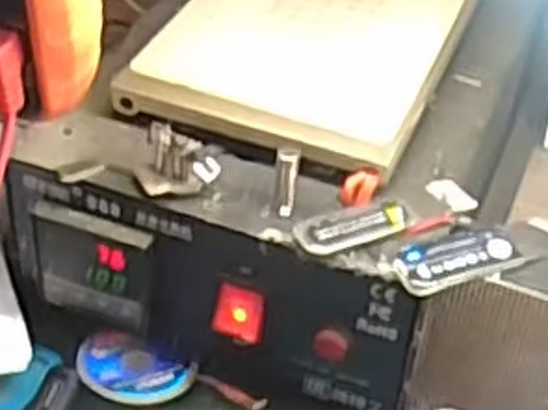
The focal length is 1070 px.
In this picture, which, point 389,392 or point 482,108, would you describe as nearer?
point 389,392

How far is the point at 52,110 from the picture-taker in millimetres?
336

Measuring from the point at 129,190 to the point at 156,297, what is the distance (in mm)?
44

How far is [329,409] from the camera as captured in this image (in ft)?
1.378

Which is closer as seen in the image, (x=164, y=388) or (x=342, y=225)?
(x=342, y=225)

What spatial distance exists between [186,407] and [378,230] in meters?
0.108

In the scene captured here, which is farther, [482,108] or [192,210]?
[482,108]

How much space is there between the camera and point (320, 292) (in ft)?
1.252

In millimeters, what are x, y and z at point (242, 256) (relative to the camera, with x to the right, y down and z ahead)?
(-11, 18, 388)

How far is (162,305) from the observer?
1.356 ft

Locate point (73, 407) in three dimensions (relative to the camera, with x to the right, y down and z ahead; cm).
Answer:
(-7.4, 7.5, 41.2)

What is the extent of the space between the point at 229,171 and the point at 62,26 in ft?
0.336

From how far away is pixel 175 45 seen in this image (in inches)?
16.89

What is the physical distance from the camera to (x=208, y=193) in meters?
0.388

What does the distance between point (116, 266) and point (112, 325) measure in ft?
0.124

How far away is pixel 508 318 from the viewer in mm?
387

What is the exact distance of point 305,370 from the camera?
16.14 inches

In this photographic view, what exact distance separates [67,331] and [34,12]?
0.551 feet

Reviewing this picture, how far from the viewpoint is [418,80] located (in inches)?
16.74

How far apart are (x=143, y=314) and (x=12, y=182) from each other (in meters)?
0.070

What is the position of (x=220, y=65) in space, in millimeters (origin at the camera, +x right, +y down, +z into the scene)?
(-21, -55, 425)
